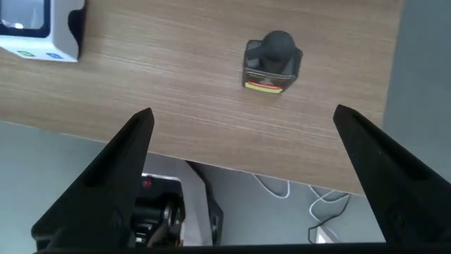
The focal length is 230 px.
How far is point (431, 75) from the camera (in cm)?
105.6
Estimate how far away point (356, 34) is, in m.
0.356
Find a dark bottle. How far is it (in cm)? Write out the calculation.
Position in the image: (272, 63)
Endpoints: (244, 55), (300, 66)
Apparent size = √((300 - 244)² + (66 - 55)²) = 57 px
Physical size ≈ 6.1 cm
Distance = focal length · physical size / apparent size = 230 · 6.1 / 57 = 24.6 cm
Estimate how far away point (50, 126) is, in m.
0.371
